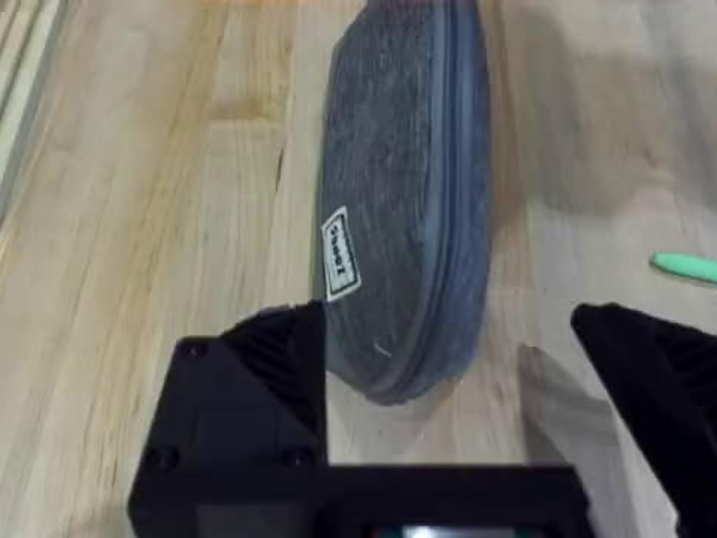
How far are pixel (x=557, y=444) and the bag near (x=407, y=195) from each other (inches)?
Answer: roughly 5.3 inches
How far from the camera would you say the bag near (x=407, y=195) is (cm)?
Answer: roughly 19.8 centimeters
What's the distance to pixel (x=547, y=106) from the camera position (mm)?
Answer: roughly 335 millimeters
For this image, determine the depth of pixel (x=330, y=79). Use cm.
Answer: roughly 32.0 centimeters
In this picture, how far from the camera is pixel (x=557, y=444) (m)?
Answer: roughly 0.246 meters
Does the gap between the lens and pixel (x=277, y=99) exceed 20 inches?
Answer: nope
